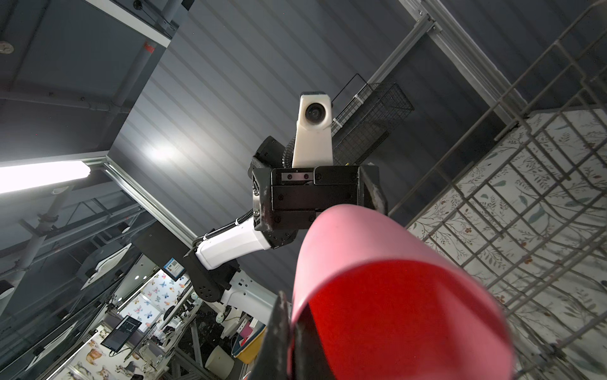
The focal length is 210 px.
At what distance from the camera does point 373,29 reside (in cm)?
62.8

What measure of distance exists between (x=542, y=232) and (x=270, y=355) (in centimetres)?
54.8

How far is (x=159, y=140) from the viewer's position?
75.1 centimetres

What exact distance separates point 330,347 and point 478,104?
0.831m

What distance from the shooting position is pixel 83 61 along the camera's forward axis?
2178 mm

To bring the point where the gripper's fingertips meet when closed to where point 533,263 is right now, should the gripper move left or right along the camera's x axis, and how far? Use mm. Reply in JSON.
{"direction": "right", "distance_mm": 405}

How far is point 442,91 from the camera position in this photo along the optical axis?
0.650 m

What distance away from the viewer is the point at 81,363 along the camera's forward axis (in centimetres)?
269.3

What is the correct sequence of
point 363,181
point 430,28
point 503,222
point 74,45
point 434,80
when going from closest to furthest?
point 363,181 < point 503,222 < point 430,28 < point 434,80 < point 74,45

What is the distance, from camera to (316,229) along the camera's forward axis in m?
0.121

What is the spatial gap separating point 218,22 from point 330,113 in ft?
2.110

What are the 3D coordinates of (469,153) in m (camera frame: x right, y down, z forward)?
(0.572, -0.094, 0.684)

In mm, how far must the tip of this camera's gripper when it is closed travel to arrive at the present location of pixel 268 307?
425

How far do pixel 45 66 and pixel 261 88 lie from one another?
105.22 inches

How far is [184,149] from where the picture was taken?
0.752 metres

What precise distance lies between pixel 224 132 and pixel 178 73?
0.226 meters

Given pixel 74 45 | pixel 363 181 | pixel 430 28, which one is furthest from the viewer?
pixel 74 45

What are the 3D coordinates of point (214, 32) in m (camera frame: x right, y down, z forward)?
(-0.242, -0.445, 0.662)

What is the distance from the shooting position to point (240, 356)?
86.3cm

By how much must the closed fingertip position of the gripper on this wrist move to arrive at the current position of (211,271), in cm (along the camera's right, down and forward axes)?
(-17.3, 12.3, 36.1)

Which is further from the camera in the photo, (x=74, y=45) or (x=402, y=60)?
(x=74, y=45)

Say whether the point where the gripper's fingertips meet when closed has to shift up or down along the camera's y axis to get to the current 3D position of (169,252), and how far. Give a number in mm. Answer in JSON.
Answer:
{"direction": "down", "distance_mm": 208}

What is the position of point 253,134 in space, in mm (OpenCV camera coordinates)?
(-133, -160, 721)

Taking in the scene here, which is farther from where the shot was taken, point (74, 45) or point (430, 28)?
point (74, 45)

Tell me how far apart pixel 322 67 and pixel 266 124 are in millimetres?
241

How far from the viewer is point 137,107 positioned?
731 millimetres

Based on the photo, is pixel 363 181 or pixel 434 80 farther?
pixel 434 80
